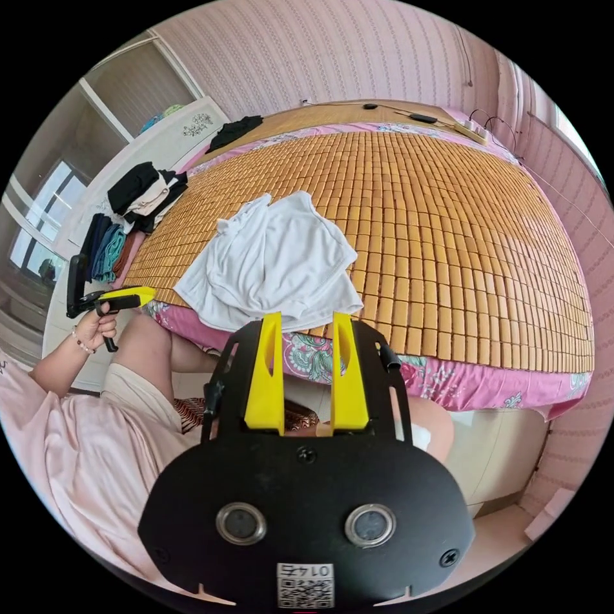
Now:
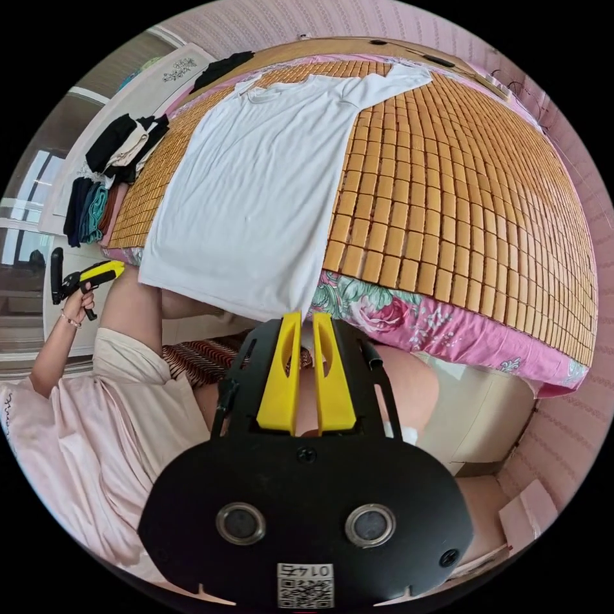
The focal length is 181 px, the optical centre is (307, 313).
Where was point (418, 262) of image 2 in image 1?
[421, 329]
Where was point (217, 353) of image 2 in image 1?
hidden
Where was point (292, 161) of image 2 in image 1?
[307, 240]
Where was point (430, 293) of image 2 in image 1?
[434, 354]
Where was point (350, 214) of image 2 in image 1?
[361, 291]
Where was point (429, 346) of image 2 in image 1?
[437, 399]
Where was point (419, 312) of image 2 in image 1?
[425, 372]
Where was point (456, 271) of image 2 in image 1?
[453, 331]
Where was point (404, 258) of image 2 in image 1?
[409, 327]
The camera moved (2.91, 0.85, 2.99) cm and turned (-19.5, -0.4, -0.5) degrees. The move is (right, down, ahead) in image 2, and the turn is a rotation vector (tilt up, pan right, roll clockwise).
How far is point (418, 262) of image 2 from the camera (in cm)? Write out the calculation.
Match in image 1: (421, 329)
Lens distortion: too large to triangulate
Depth by eye ≈ 19.5 cm
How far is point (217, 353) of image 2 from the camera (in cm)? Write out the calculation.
Match in image 1: hidden, so can't triangulate
Depth by eye ≈ 42.4 cm
